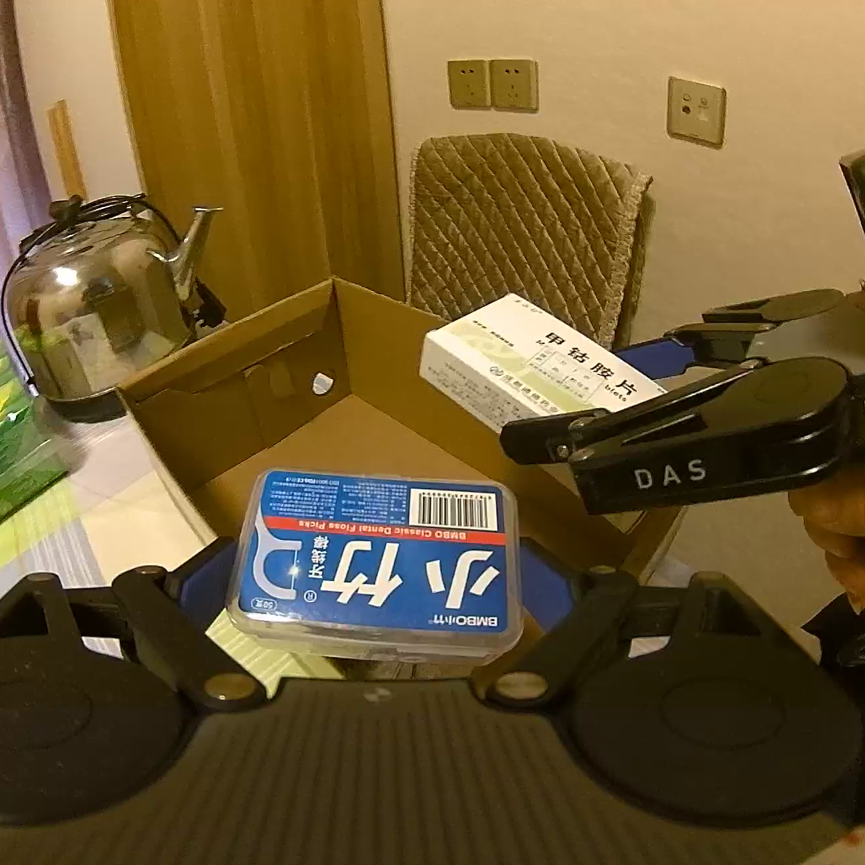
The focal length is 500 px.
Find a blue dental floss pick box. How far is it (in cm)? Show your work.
Position in the image: (376, 553)
Edge pixels: (236, 557), (520, 577)
Span in pixels = √((520 − 236)² + (577 − 557)²) = 285 px
True span ≈ 8.0 cm
Depth = focal length × true span ÷ span in pixels = 500 × 8.0 ÷ 285 = 14.0 cm
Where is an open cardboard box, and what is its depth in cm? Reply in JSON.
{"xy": [280, 372], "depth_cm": 42.7}
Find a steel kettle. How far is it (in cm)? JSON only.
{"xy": [100, 312], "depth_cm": 47.8}
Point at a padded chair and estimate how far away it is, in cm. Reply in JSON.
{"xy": [526, 219], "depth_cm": 70.3}
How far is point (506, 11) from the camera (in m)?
0.561
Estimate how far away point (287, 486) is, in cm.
15.0
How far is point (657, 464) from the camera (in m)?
0.117
